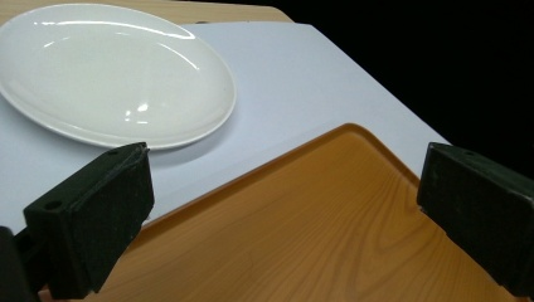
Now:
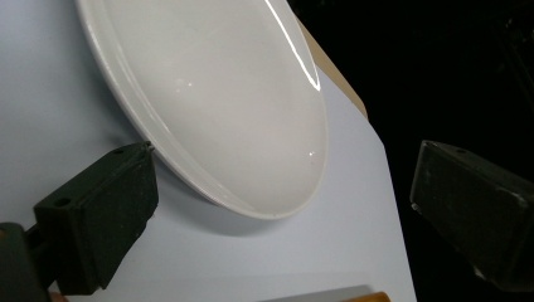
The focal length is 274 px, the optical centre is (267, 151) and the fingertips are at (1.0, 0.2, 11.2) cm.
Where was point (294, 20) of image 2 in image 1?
[135, 12]
